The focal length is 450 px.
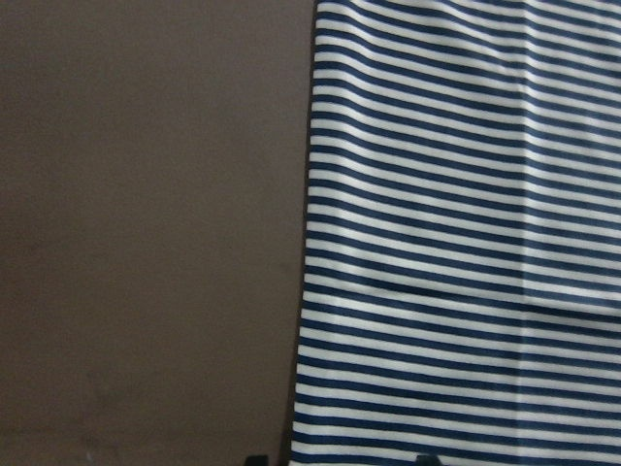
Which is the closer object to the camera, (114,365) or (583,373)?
(114,365)

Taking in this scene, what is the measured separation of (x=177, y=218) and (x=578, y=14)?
0.600ft

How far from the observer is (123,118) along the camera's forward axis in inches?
6.23

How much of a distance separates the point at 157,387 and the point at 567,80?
19.8 cm

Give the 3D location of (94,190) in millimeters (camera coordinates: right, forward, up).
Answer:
(-75, 156, 15)

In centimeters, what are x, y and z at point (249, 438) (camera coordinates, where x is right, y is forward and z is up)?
(-2.1, 15.7, -7.1)

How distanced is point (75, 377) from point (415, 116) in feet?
0.502

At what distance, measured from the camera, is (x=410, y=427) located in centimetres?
16.4

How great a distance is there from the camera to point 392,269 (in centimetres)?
16.8

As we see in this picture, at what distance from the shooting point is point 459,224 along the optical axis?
0.172 m

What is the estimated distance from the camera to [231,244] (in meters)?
0.160

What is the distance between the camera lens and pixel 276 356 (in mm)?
160

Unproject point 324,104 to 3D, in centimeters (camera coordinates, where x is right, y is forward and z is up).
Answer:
(0.5, 16.7, 4.8)

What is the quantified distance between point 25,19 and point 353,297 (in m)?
0.151

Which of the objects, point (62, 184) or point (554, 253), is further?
point (554, 253)

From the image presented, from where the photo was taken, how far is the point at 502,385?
0.557 ft

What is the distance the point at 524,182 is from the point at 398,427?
0.345 ft

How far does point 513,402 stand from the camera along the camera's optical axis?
170 millimetres

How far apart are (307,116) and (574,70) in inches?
4.49

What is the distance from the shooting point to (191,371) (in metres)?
0.156
